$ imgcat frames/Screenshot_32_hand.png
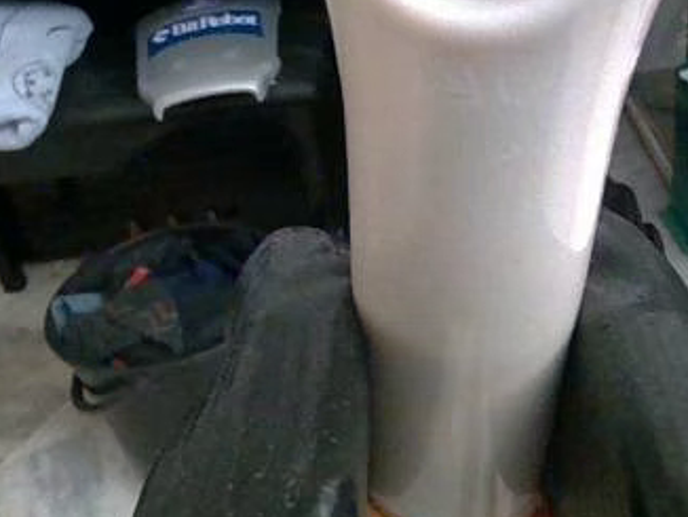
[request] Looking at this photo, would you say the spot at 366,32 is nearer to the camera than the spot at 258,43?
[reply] yes
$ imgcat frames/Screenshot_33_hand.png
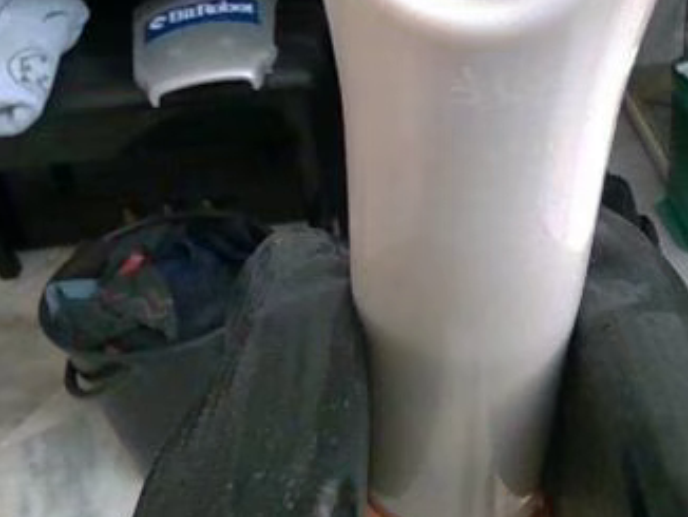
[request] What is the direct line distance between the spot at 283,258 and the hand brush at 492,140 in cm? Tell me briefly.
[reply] It's about 2.9 cm.
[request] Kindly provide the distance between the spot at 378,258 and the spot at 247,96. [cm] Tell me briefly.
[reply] Close to 89.1 cm.
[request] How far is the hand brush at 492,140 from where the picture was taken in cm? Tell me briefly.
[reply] Roughly 6.2 cm from the viewpoint.
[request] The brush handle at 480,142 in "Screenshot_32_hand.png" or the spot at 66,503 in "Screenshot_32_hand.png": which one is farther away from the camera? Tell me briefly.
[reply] Looks like the spot at 66,503 in "Screenshot_32_hand.png".
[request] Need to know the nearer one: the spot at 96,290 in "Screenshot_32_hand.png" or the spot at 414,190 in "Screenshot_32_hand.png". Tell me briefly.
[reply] Should be the spot at 414,190 in "Screenshot_32_hand.png".
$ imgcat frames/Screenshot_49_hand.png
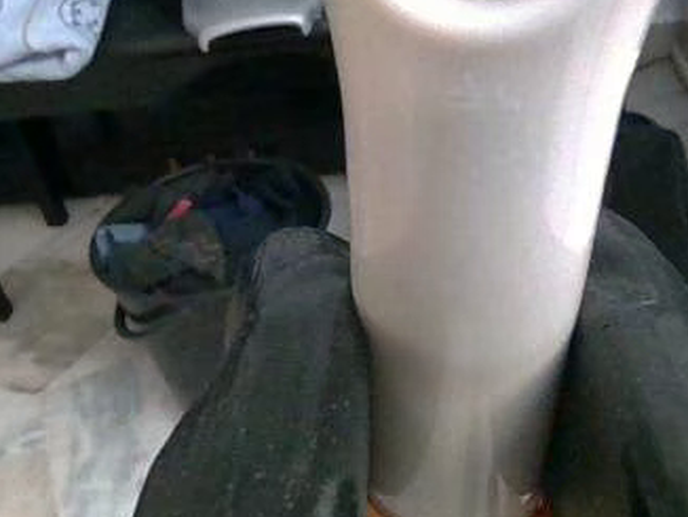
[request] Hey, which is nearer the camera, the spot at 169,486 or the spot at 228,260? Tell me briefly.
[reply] The spot at 169,486 sits closer.
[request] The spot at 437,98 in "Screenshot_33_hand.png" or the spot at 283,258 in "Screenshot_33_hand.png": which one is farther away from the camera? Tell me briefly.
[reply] That would be the spot at 283,258 in "Screenshot_33_hand.png".
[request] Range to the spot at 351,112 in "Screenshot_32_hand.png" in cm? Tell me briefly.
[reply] It's roughly 6.8 cm from the lens.
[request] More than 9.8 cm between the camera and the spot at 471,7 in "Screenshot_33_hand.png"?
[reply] no
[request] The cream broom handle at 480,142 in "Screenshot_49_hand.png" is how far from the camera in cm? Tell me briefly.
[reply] Looks like 6.2 cm.
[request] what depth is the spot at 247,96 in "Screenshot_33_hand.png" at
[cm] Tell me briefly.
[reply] It's roughly 93.8 cm from the lens.
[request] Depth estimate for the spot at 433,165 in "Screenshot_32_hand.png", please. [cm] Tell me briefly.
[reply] Somewhere near 6.5 cm.
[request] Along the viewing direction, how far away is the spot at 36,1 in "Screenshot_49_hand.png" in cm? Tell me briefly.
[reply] Somewhere near 97.8 cm.
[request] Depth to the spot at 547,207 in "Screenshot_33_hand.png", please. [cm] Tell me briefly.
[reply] Roughly 6.6 cm from the viewpoint.
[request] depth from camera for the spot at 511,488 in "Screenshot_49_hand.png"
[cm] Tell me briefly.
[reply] 8.5 cm or so.
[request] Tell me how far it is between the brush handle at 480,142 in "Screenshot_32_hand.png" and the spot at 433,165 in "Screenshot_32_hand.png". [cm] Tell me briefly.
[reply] Looks like 0.4 cm.
